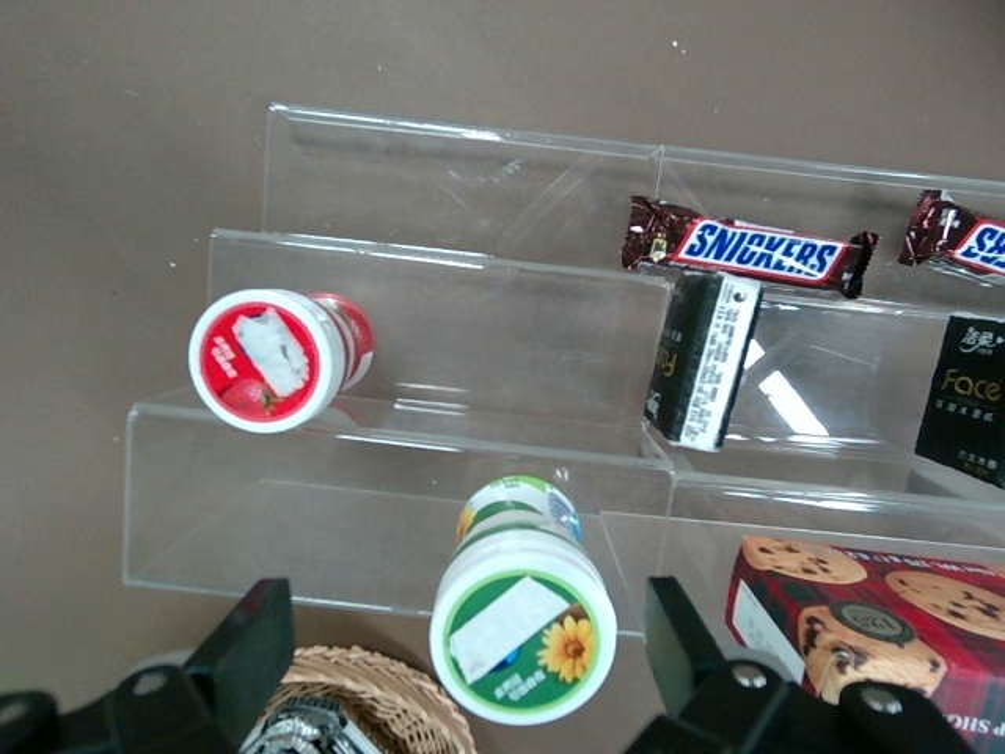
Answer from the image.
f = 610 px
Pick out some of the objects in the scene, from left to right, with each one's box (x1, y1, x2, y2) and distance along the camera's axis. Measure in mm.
- clear acrylic display stand: [124, 105, 1005, 636], 393 mm
- red white plastic jar: [188, 289, 374, 434], 225 mm
- wicker basket: [265, 647, 476, 754], 369 mm
- green white plastic jar: [430, 478, 617, 726], 172 mm
- brown Snickers bar: [622, 196, 878, 298], 351 mm
- black box: [645, 272, 762, 451], 254 mm
- red cookie box: [725, 536, 1005, 752], 196 mm
- brown Snickers bar: [898, 190, 1005, 278], 349 mm
- black box: [915, 314, 1005, 489], 285 mm

